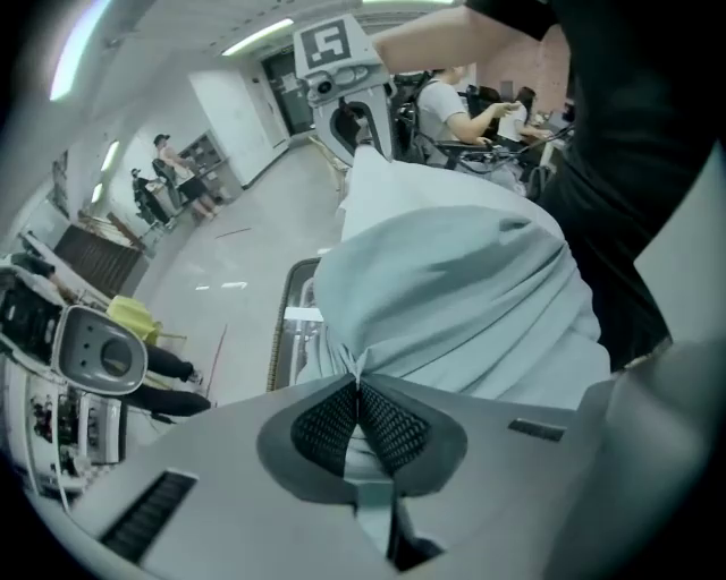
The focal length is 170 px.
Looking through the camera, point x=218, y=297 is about 1.34 m away.
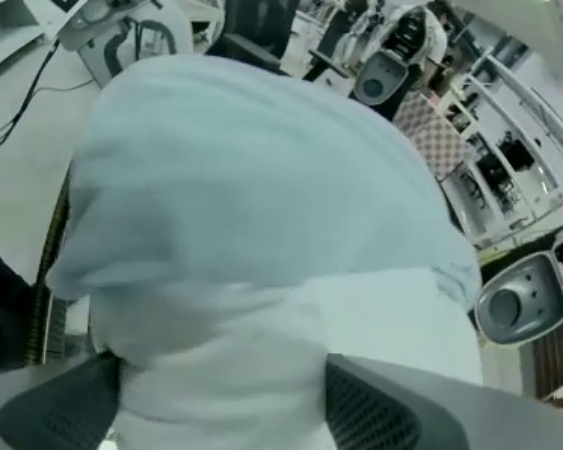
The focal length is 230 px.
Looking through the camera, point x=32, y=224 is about 0.58 m away.
